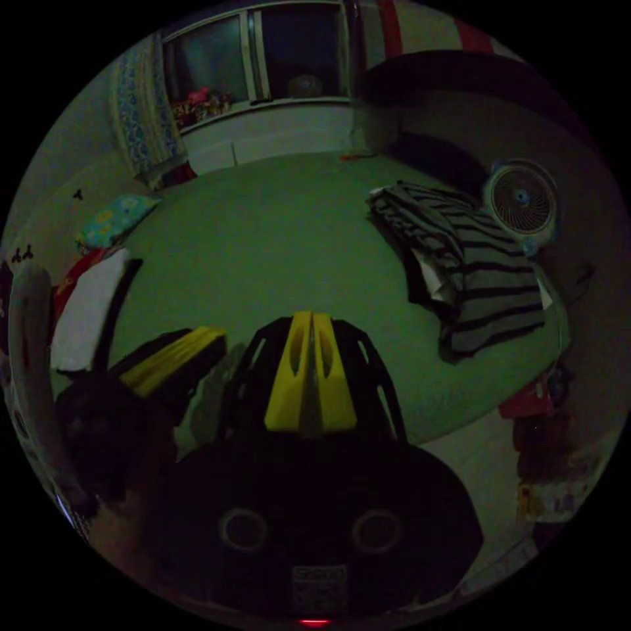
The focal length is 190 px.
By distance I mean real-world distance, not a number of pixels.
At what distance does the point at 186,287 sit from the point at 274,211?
1.127ft

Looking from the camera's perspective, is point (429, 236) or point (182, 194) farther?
point (182, 194)

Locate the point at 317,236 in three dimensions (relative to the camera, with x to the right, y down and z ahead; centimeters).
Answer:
(0.1, -19.9, 41.5)

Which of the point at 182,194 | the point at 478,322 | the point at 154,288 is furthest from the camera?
the point at 182,194

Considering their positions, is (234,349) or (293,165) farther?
(293,165)

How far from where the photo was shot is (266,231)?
44.1 centimetres

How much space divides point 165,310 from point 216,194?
69.4cm

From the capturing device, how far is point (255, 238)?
42.5cm

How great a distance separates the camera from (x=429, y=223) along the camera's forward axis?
0.31 m

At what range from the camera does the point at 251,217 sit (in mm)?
498

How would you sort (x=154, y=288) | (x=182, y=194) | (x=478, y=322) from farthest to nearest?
(x=182, y=194) > (x=154, y=288) > (x=478, y=322)

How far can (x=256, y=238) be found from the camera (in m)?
0.42

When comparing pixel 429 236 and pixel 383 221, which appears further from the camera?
pixel 383 221

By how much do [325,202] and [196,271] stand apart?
17.00 inches

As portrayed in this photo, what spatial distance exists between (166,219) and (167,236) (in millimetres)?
255

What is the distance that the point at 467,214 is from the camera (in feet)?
1.00

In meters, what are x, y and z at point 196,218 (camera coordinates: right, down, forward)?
(-0.456, -0.383, 0.553)

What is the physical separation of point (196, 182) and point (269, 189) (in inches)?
34.31

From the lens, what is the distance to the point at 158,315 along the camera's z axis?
0.31 meters

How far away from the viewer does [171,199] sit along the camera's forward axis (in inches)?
31.98

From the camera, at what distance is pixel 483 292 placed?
0.785 feet

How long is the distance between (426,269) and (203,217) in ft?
2.38

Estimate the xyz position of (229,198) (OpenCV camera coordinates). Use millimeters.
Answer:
(-368, -509, 629)
